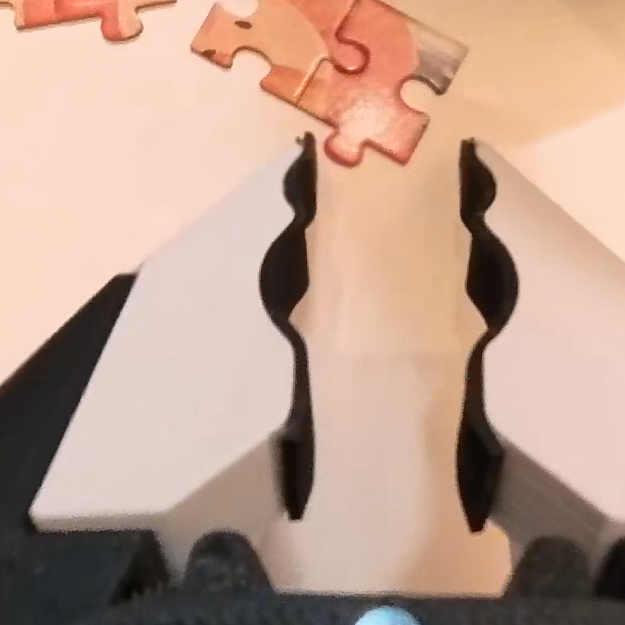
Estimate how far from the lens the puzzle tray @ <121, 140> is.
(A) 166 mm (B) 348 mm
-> A
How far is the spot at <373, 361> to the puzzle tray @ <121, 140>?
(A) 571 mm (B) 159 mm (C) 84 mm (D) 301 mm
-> C
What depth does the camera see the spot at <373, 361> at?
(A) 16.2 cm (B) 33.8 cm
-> A
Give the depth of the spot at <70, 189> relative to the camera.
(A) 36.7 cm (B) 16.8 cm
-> B
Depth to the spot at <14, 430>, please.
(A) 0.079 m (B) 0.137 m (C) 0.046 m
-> A
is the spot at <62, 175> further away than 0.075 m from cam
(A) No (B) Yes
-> B
